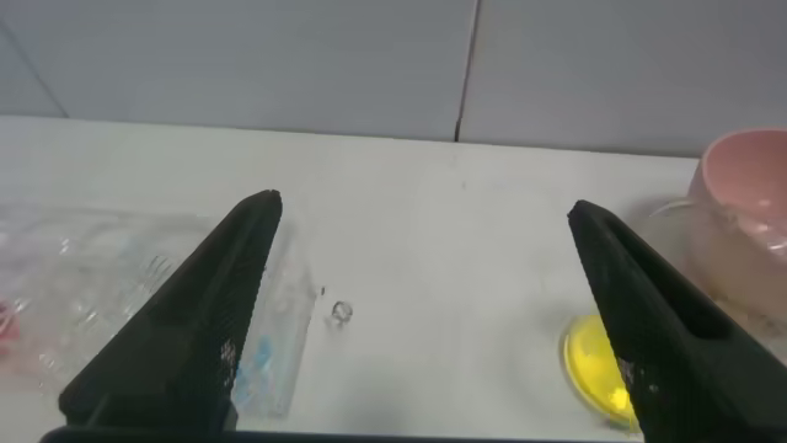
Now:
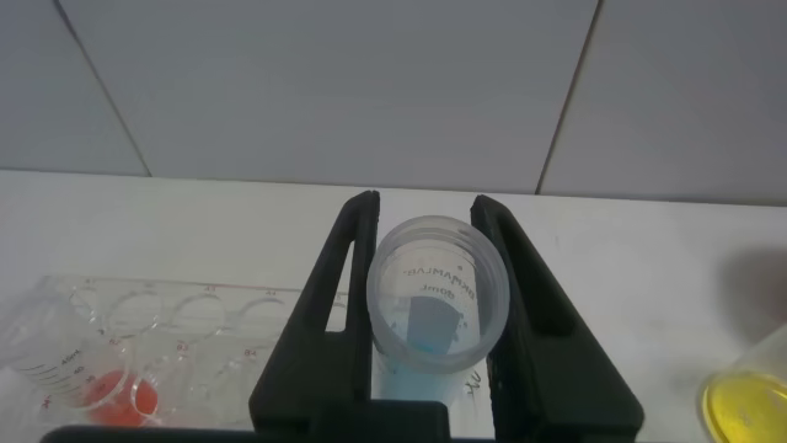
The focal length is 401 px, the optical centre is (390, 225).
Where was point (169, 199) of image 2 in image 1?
[88, 140]
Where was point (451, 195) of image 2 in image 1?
[372, 141]
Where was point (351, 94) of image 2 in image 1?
[256, 29]
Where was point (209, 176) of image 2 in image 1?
[131, 118]
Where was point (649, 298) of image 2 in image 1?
[546, 244]
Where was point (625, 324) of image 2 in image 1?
[515, 267]
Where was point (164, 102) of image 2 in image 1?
[69, 36]
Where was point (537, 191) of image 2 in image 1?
[456, 138]
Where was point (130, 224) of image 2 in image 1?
[45, 163]
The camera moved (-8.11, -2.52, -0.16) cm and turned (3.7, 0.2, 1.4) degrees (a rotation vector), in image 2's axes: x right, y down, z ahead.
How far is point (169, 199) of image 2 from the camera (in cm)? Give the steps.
Match in image 1: (88, 140)
Lens distortion: small
Without the rotation = (88, 140) rotated by (-3.7, -0.2, -1.4) degrees = (87, 174)
Disparity in x = 87 - 169 = -82 px
Pixels from centre = 87 - 390 = -303 px
Depth = (focal length * move right - pixels from centre * move ahead) / disparity = (401 * (-8.11) - (-303) * (-0.16)) / (-82) = (-3252.11 - 48.48) / (-82) = -3300.59 / (-82) = 40.3 cm
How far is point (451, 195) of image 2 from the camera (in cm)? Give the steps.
Match in image 1: (372, 141)
Lens distortion: small
Without the rotation = (372, 141) rotated by (-3.7, -0.2, -1.4) degrees = (369, 168)
Disparity in x = 369 - 451 = -82 px
Pixels from centre = 369 - 390 = -21 px
Depth = (focal length * move right - pixels from centre * move ahead) / disparity = (401 * (-8.11) - (-21) * (-0.16)) / (-82) = (-3252.11 - 3.36) / (-82) = -3255.47 / (-82) = 39.7 cm
